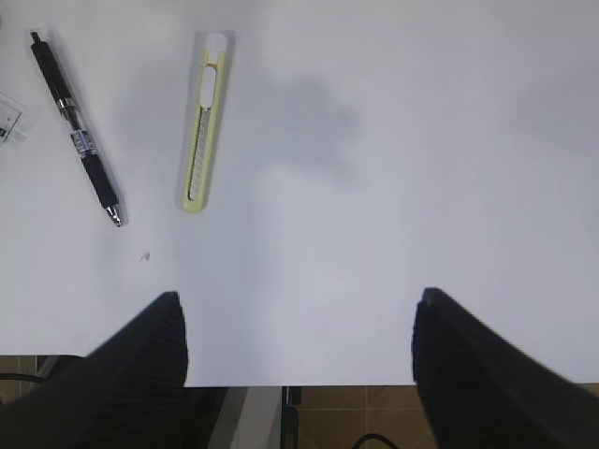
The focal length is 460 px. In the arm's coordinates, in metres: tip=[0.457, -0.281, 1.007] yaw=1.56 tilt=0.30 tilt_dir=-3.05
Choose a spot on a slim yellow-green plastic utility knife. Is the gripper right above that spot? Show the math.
Slim yellow-green plastic utility knife: at (209, 102)
Spot straight below the gripper: (300, 203)
Error right in the picture ≈ -0.064 m
Error up in the picture ≈ 0.071 m
Picture right, in the arm's axes = (cos(yaw), sin(yaw)) = (cos(1.56), sin(1.56)) = (0.011, 1.000)
Picture up, in the arm's axes = (-sin(yaw), cos(yaw)) = (-1.000, 0.011)
Move = error right × picture right + error up × picture up = -0.064 × (0.011, 1.000) + 0.071 × (-1.000, 0.011) = (-0.072, -0.063) m
Goal = tip + move = (0.457, -0.281) + (-0.072, -0.063) = (0.385, -0.344) m
Distance to move = √((-0.072)² + (-0.063)²) = 0.096 m
Lined up (within 0.02 m)? 0.096 ≥ 0.02, so no
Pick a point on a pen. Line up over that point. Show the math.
Pen: at (47, 61)
Spot straight below the gripper: (300, 203)
Error right in the picture ≈ -0.174 m
Error up in the picture ≈ 0.098 m
Picture right, in the arm's axes = (cos(yaw), sin(yaw)) = (cos(1.56), sin(1.56)) = (0.011, 1.000)
Picture up, in the arm's axes = (-sin(yaw), cos(yaw)) = (-1.000, 0.011)
Move = error right × picture right + error up × picture up = -0.174 × (0.011, 1.000) + 0.098 × (-1.000, 0.011) = (-0.100, -0.173) m
Goal = tip + move = (0.457, -0.281) + (-0.100, -0.173) = (0.357, -0.454) m
Distance to move = √((-0.100)² + (-0.173)²) = 0.200 m
Already lined up (within 0.02 m)? 0.200 ≥ 0.02, so no
